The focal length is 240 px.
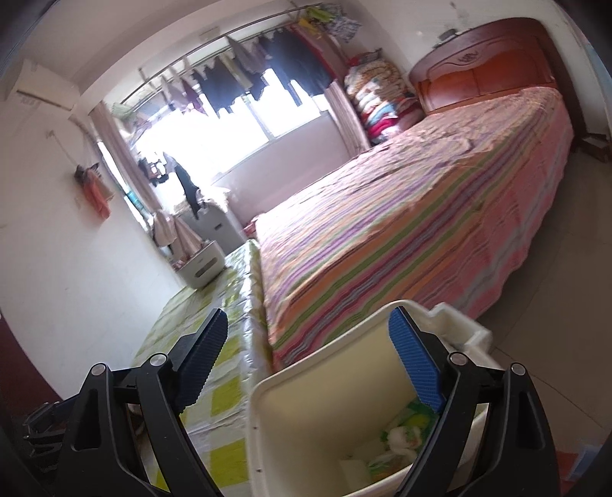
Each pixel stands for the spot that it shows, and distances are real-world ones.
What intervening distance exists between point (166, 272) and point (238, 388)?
1.675m

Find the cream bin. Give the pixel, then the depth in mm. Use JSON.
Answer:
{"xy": [306, 428], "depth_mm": 232}

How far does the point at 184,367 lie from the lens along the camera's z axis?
0.217ft

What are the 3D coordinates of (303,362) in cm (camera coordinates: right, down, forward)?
(-0.4, 12.1, 23.4)

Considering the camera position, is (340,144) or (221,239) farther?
(340,144)

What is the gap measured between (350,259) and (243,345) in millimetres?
232

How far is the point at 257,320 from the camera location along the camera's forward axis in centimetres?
44.3

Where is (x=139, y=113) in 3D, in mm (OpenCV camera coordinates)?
(-1801, -1471, 1720)

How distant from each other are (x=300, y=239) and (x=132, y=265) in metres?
1.239

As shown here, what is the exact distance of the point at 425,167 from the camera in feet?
1.895

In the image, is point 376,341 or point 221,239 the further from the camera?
point 221,239

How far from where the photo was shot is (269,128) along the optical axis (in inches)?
104.83

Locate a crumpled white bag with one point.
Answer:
(398, 440)

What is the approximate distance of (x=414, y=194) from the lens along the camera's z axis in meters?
0.464

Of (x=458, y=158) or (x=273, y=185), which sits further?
(x=273, y=185)

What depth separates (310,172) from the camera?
112.96 inches

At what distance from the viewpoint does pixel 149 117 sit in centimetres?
185.0

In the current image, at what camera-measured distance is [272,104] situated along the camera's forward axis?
2.566m

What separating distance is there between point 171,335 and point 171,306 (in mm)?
406
